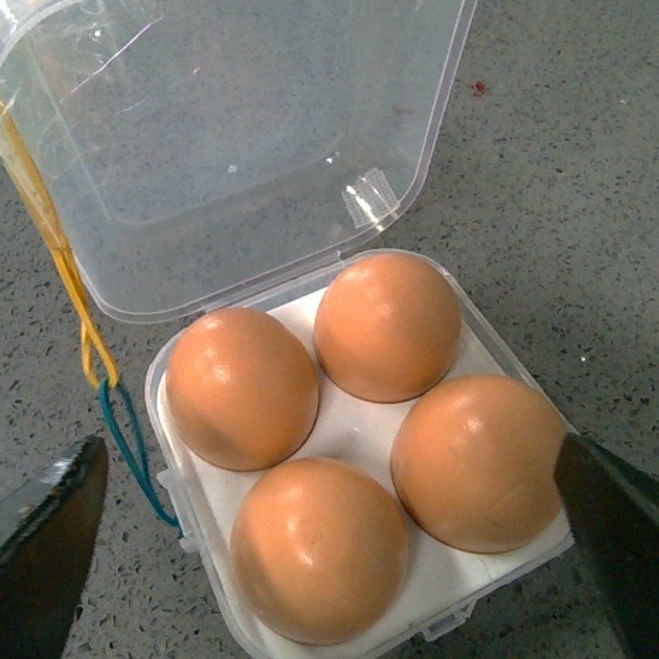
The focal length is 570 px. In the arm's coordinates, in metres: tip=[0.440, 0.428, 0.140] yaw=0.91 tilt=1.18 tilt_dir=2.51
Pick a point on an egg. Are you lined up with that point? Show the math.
Egg: at (319, 542)
Spot straight below the gripper: (318, 507)
Error right in the picture ≈ -0.001 m
Error up in the picture ≈ -0.007 m
Picture right, in the arm's axes = (cos(yaw), sin(yaw)) = (cos(0.91), sin(0.91)) = (0.614, 0.790)
Picture up, in the arm's axes = (-sin(yaw), cos(yaw)) = (-0.790, 0.614)
Move = error right * picture right + error up * picture up = -0.001 * (0.614, 0.790) + (-0.007) * (-0.790, 0.614) = (0.005, -0.005) m
New position = tip + move = (0.440, 0.428) + (0.005, -0.005) = (0.445, 0.423) m
Distance to move = sqrt(0.005^2 + (-0.005)^2) = 0.007 m
Lined up (within 0.02 m)? 0.007 < 0.02, so yes
